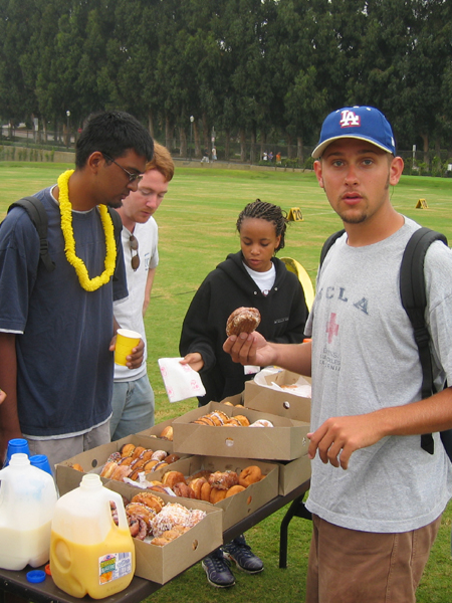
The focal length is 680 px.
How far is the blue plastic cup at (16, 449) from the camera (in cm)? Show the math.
Endpoints: (26, 439), (4, 467)
Actual span ~ 12.8 cm
Span in pixels = sqrt((26 - 4)**2 + (467 - 439)**2) = 36 px
Distance = focal length * actual span / span in pixels = 680 * 12.8 / 36 = 241.8 cm
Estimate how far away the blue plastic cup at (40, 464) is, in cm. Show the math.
Endpoints: (28, 458), (52, 471)
Actual span ~ 9.5 cm
Span in pixels = sqrt((52 - 28)**2 + (471 - 458)**2) = 27 px
Distance = focal length * actual span / span in pixels = 680 * 9.5 / 27 = 239.3 cm
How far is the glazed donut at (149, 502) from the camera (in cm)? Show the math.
Endpoints: (134, 495), (163, 506)
Actual span ~ 11.9 cm
Span in pixels = sqrt((163 - 134)**2 + (506 - 495)**2) = 31 px
Distance = focal length * actual span / span in pixels = 680 * 11.9 / 31 = 261.0 cm
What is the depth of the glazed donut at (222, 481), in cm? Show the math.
Endpoints: (207, 480), (238, 480)
Actual span ~ 13.7 cm
Span in pixels = 238 - 207 = 31 px
Distance = focal length * actual span / span in pixels = 680 * 13.7 / 31 = 300.5 cm
